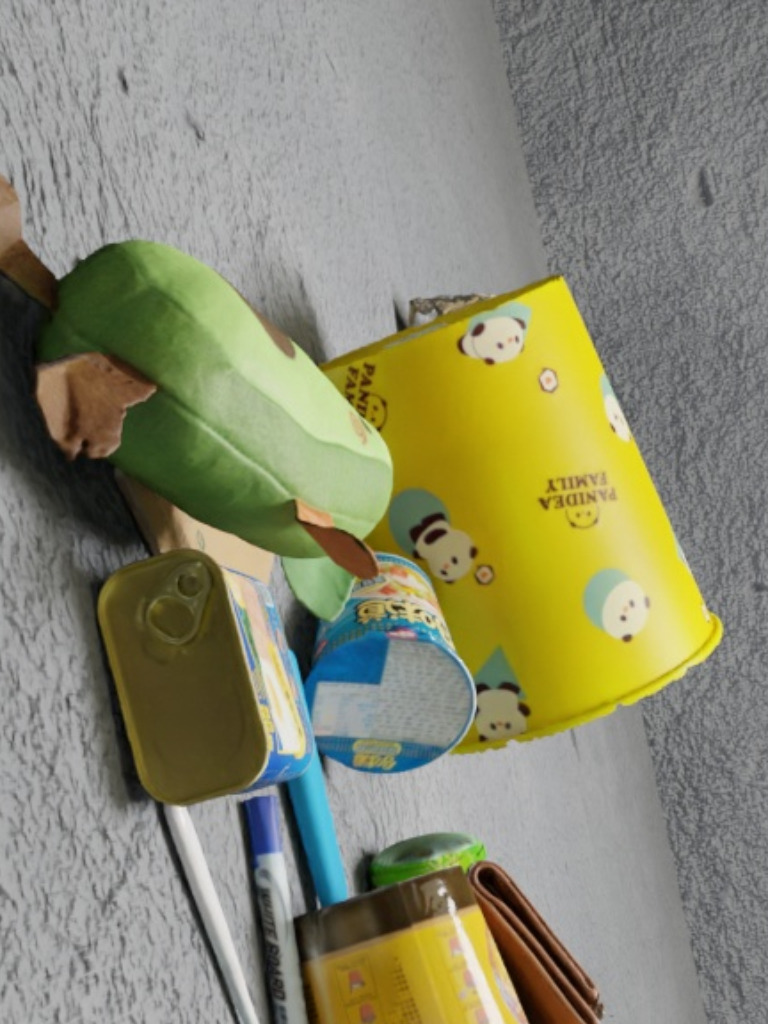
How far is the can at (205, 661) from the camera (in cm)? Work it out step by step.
Opposite edges: (174, 550), (234, 795)
Real size ≈ 10.7 cm
Size in the image = √((234 - 174)² + (795 - 550)²) = 252 px
Focal length ≈ 1630 px
Distance = focal length · real size / size in the image = 1630 · 10.7 / 252 = 69.2 cm
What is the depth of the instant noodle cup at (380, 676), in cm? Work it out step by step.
Opposite edges: (390, 553), (390, 772)
Real size ≈ 12.8 cm
Size in the image = 772 - 553 = 219 px
Distance = focal length · real size / size in the image = 1630 · 12.8 / 219 = 95.3 cm
